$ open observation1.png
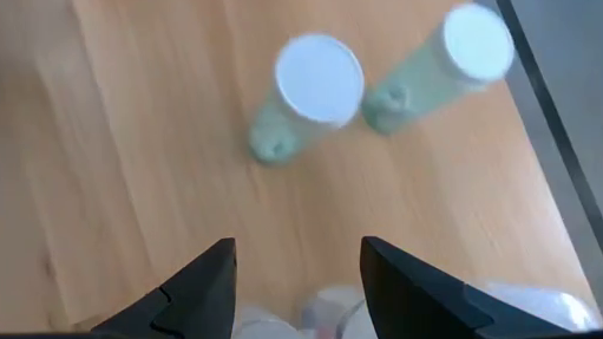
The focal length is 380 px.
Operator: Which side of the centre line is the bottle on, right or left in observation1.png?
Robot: Right
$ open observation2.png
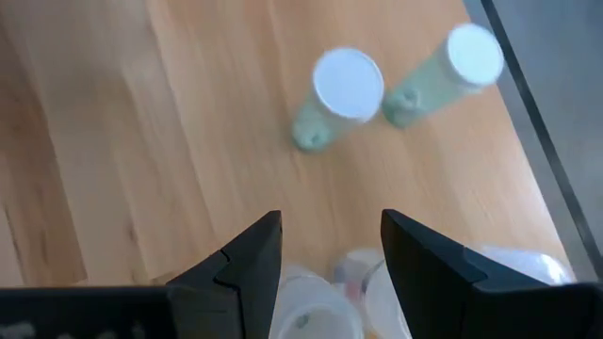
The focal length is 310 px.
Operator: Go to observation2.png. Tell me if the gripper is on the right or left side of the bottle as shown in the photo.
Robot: Left
